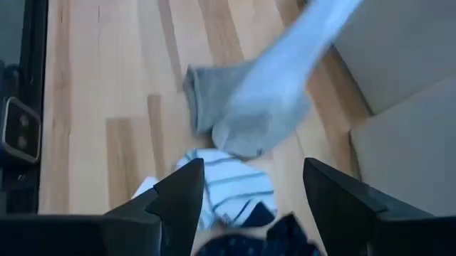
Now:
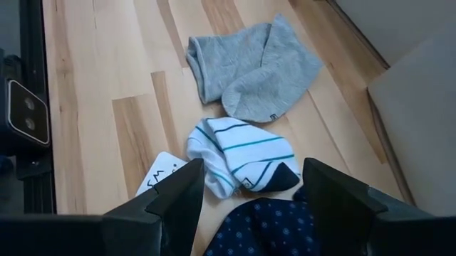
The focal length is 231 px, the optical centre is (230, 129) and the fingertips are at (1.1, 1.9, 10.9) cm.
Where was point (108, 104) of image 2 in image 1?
[102, 122]
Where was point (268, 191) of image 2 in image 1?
[245, 226]
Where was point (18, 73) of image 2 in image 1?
[16, 85]
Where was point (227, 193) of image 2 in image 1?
[206, 226]
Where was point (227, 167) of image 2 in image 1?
[209, 201]
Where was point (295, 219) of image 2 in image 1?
out of view
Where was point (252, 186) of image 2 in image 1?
[231, 221]
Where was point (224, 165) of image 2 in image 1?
[206, 198]
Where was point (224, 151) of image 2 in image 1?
[209, 186]
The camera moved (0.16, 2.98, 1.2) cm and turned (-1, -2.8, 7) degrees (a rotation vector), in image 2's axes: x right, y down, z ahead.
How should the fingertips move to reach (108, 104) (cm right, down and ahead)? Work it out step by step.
Same point in image 1: (102, 122)
Lens distortion: small
With the camera's turn undone = (102, 122) rotated by (1, 2.8, -7) degrees = (116, 133)
Parallax in y = 133 - 104 = 29 px
Pixels from centre = 133 - 129 = 4 px
Depth = (focal length × move down - pixels from centre × move ahead) / parallax = (231 × 2.98 - 4 × 1.2) / 29 = (688.38 - 4.8) / 29 = 683.58 / 29 = 23.6 cm
Right of the camera = (x - centre x) × depth / focal length = (108 - 230) × 23.6 / 231 = -12.5 cm
Down from the camera = (y - centre y) × depth / focal length = (104 - 129) × 23.6 / 231 = -2.6 cm
Offset = (right, down, depth) - fingertips = (-12.5, -2.6, 23.6) - (1.1, 1.9, 10.9) = (-13.6, -4.5, 12.7) cm
Between the fingers? no
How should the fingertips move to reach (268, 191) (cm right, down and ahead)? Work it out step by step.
Same point in image 1: (245, 226)
Lens distortion: small
With the camera's turn undone = (245, 226) rotated by (1, 2.8, -7) degrees = (268, 219)
Parallax in y = 219 - 191 = 28 px
Pixels from centre = 219 - 129 = 90 px
Depth = (focal length × move down - pixels from centre × move ahead) / parallax = (231 × 2.98 - 90 × 1.2) / 28 = (688.38 - 108) / 28 = 580.38 / 28 = 20.7 cm
Right of the camera = (x - centre x) × depth / focal length = (268 - 230) × 20.7 / 231 = 3.4 cm
Down from the camera = (y - centre y) × depth / focal length = (191 - 129) × 20.7 / 231 = 5.6 cm
Offset = (right, down, depth) - fingertips = (3.4, 5.6, 20.7) - (1.1, 1.9, 10.9) = (2.3, 3.7, 9.8) cm
Between the fingers? no
